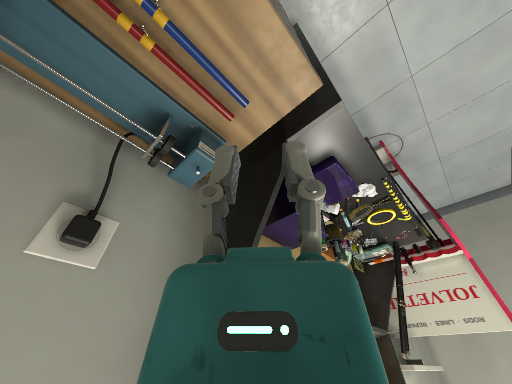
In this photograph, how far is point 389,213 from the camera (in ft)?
2.394

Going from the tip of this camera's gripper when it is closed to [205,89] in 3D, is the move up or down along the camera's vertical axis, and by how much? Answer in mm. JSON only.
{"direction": "up", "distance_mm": 161}

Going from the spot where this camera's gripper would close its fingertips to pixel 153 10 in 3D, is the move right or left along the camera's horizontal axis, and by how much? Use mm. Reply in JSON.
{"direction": "left", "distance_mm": 138}

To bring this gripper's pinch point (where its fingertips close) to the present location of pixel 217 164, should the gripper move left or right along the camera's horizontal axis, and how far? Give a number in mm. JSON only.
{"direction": "left", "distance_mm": 24}

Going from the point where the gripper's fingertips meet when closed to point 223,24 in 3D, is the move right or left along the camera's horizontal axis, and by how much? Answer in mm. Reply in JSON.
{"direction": "left", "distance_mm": 49}

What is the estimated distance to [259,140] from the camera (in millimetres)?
593

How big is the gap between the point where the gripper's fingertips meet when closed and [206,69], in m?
0.282

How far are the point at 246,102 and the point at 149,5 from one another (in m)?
0.177

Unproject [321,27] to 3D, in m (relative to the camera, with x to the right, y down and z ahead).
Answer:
(0.297, -0.747, 0.923)

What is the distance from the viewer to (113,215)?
1.167ft

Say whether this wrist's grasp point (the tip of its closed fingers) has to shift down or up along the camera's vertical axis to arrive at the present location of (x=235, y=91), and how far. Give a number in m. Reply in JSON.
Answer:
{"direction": "up", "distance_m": 0.156}

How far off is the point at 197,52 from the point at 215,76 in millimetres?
40

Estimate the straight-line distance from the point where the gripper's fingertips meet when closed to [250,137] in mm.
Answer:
330

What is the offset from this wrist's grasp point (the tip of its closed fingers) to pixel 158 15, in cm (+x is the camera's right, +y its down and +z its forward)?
(-13.3, -22.1, 15.3)

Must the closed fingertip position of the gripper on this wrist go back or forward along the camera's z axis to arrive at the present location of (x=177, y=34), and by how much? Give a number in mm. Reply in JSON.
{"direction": "forward", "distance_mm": 169}

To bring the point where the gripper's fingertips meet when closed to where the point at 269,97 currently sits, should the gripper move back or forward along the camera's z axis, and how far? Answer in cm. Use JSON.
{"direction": "forward", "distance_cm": 25.0}

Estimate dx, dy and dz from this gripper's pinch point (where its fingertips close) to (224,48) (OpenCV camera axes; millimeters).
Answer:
(-51, -205, 193)

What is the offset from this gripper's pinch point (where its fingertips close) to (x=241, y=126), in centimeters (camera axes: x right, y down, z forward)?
(-3.2, -11.8, 29.5)

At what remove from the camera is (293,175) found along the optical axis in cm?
10.1
